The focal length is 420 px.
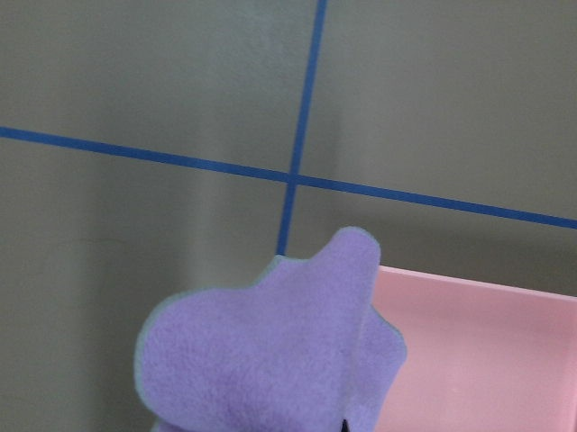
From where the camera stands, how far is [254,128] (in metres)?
0.44

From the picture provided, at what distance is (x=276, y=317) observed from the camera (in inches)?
5.68

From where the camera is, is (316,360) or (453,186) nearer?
(316,360)

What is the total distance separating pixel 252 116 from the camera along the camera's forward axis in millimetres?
440

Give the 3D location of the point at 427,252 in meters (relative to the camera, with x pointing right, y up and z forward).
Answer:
(0.151, -0.041, 0.457)

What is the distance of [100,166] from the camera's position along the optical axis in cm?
41.7

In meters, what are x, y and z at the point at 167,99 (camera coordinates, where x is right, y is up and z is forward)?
(-0.126, 0.119, 0.428)

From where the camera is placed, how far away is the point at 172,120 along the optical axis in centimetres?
42.8

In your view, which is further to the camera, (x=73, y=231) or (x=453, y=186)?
(x=453, y=186)

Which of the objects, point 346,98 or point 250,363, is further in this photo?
point 346,98

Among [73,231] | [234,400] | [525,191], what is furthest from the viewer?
[525,191]

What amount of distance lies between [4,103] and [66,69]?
6.7cm

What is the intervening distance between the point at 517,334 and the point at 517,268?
7.4 cm

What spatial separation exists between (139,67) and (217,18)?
9.7 centimetres

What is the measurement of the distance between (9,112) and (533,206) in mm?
563

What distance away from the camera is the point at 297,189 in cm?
43.9

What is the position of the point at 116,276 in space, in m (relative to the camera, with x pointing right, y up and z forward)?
(-0.173, -0.062, 0.417)

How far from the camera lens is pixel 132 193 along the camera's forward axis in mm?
421

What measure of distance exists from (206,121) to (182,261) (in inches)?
5.76

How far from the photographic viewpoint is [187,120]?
0.43m

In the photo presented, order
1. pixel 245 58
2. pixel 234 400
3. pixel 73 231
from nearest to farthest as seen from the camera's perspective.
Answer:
pixel 234 400
pixel 73 231
pixel 245 58

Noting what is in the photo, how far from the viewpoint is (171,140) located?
42.7 centimetres

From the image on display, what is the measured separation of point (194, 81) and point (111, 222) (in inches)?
6.59
